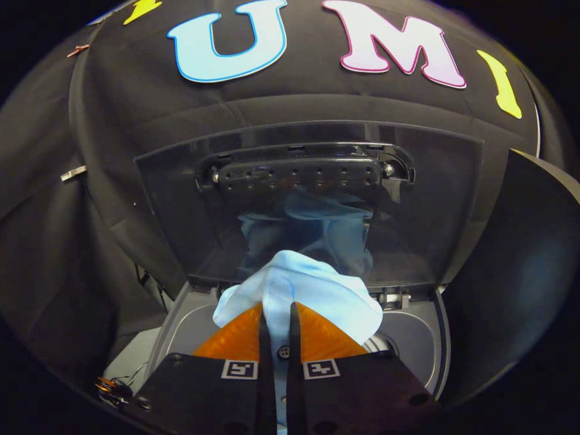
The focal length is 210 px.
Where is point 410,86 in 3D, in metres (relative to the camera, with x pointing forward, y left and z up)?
(0.346, -0.291, 0.358)

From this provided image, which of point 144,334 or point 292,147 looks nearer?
point 292,147

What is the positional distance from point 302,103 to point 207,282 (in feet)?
1.488

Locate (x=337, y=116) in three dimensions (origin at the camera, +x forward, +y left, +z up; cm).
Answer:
(42.4, -11.0, 26.2)

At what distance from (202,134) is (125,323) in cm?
110.3

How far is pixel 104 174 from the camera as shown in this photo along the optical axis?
0.550 metres

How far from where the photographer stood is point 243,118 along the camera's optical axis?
17.46 inches

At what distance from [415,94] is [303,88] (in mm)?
272

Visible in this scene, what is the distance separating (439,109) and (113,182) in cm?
106.4

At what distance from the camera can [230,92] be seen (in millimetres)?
405

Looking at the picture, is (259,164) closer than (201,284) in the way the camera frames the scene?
Yes

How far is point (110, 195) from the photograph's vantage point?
0.596 metres

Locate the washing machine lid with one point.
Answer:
(309, 205)

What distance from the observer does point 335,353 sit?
7.5 cm

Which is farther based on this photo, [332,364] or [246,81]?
[246,81]

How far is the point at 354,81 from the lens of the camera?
0.367 metres

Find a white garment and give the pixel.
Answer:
(299, 289)

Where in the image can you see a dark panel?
(522, 270)

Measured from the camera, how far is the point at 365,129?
0.149m

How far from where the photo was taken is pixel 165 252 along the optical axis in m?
0.755
